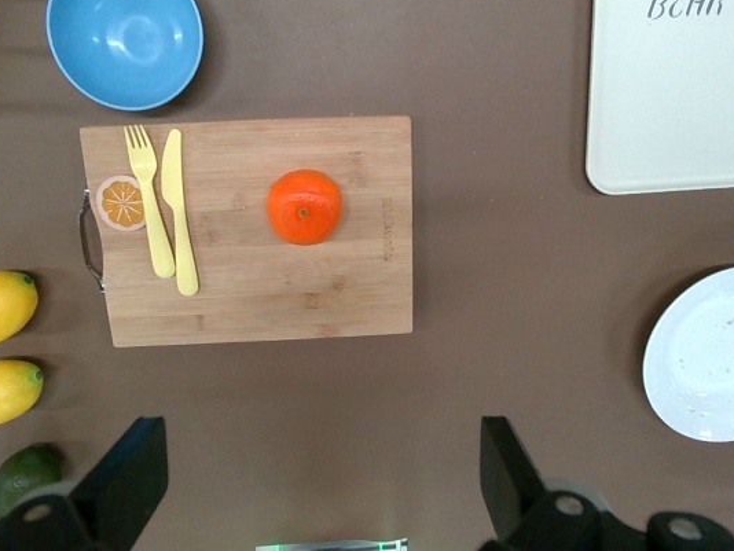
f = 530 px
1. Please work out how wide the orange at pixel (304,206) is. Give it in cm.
7.0 centimetres
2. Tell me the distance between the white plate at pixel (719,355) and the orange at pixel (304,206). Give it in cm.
53.2 centimetres
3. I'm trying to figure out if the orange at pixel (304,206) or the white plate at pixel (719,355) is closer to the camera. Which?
the orange
